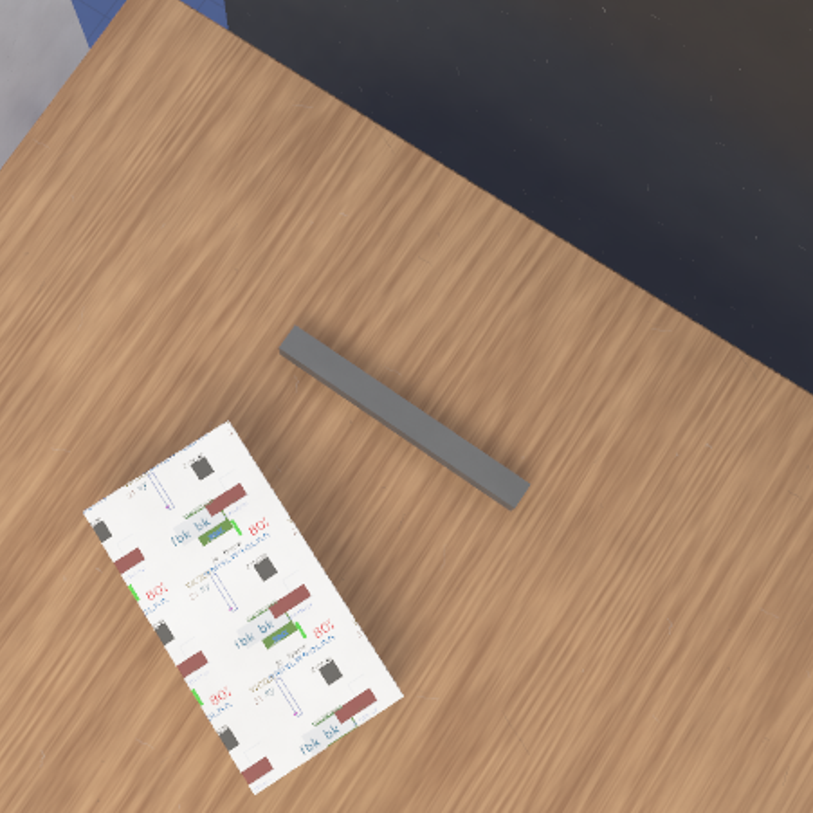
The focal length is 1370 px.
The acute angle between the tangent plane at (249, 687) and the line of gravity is 90 deg.
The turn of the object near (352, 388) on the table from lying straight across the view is 34 deg.
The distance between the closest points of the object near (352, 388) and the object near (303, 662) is 78 mm.
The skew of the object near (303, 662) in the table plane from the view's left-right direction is 57 deg.
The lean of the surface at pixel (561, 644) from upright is 90 deg.
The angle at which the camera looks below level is 79 deg.
